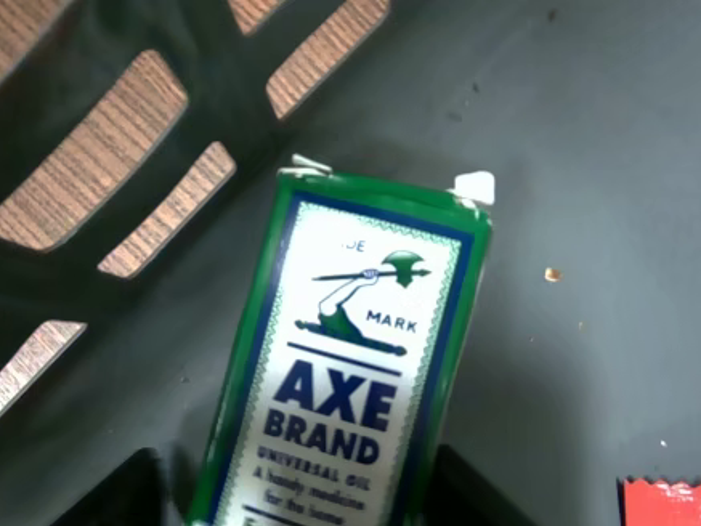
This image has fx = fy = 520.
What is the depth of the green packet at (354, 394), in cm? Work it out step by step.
Real span ≈ 3.2 cm
Endpoints: (229, 361), (442, 417)
Span in the image = √((442 - 229)² + (417 - 361)²) = 220 px
Depth = focal length × real span / span in the image = 520 × 3.2 / 220 = 7.6 cm
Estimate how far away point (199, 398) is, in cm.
10.6
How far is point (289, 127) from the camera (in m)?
0.100
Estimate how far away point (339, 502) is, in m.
0.075
